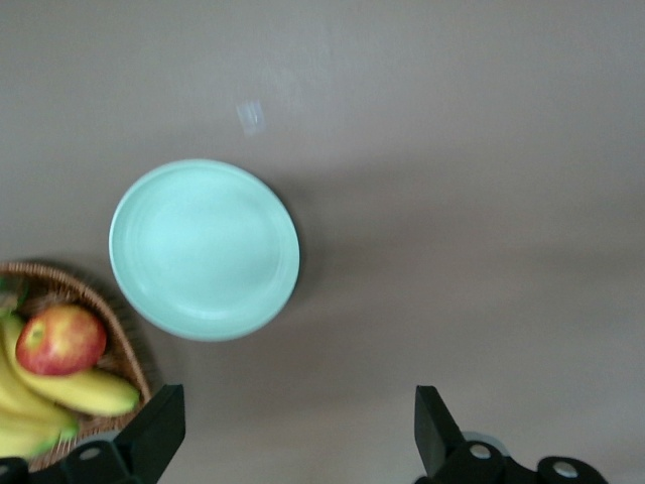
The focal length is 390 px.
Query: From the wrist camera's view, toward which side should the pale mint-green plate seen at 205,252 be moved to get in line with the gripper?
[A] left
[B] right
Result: [B] right
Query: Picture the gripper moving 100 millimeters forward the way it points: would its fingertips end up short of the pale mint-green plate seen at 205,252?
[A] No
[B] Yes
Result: [B] Yes
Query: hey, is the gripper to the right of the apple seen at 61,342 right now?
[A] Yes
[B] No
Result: [A] Yes
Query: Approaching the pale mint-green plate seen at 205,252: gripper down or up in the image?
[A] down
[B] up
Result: [B] up
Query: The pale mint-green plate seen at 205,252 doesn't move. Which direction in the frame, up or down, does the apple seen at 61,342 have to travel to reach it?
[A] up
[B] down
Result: [A] up
